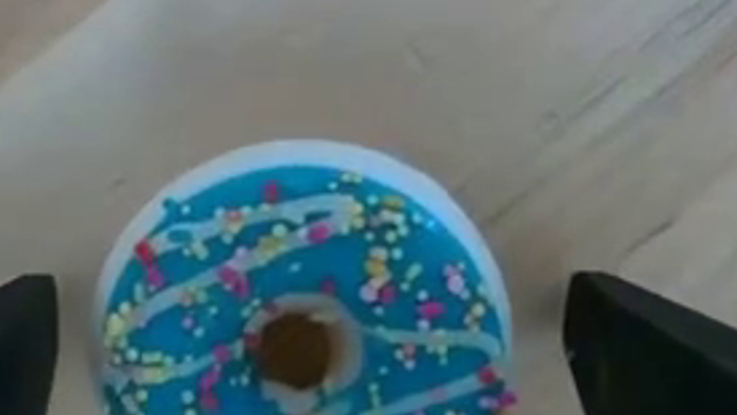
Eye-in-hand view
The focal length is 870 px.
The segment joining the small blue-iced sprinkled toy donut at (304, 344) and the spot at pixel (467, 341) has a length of 19 millimetres.
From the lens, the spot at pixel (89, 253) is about 114 millimetres away.
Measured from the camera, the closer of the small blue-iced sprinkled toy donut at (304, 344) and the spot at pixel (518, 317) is the small blue-iced sprinkled toy donut at (304, 344).
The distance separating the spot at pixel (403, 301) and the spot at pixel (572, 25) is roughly 45 millimetres.
